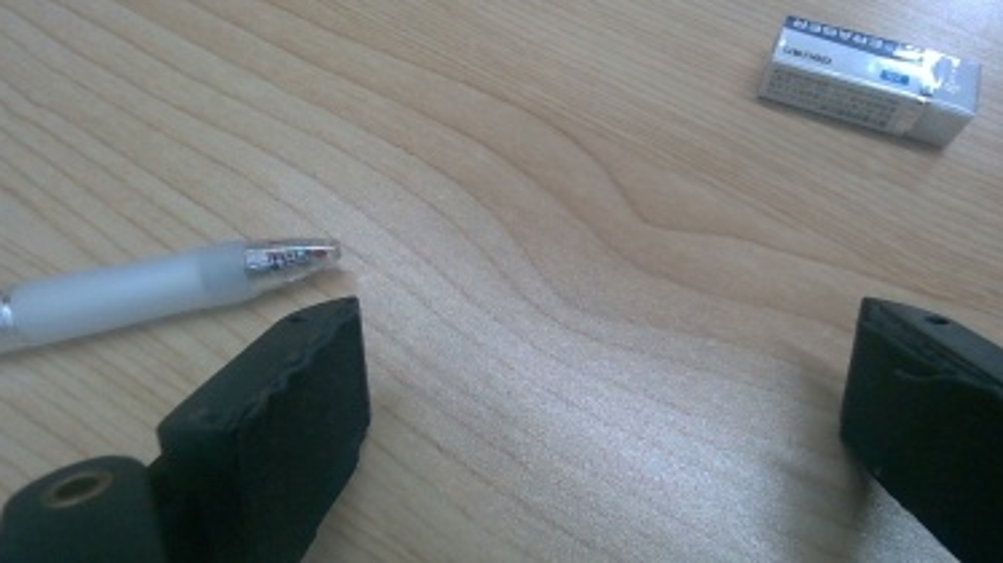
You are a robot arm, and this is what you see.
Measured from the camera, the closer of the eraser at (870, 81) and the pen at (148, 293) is the pen.
